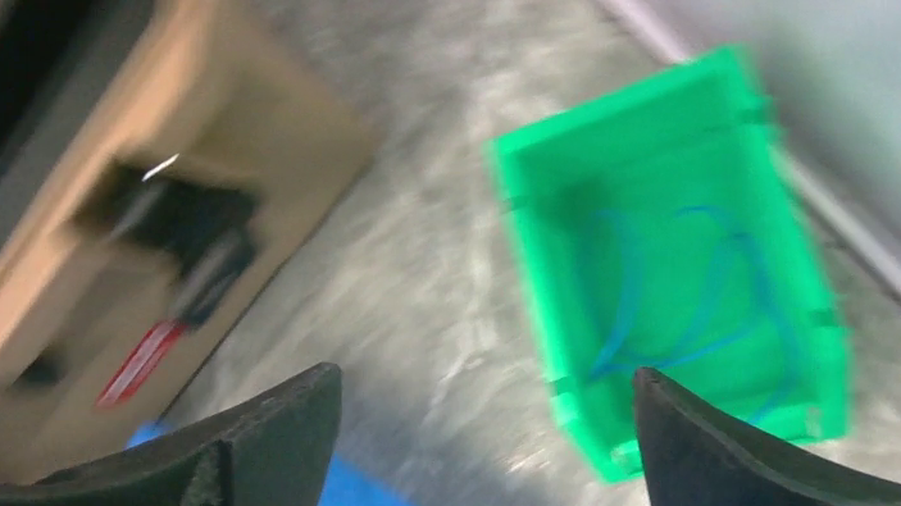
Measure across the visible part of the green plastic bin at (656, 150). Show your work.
True size: about 12.1 cm
Opposite edges: (529, 304), (808, 235)
Size in the image = sqrt((808 - 529)^2 + (304 - 235)^2) = 287 px
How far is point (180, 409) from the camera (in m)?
0.433
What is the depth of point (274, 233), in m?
0.358
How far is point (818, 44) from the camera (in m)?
0.242
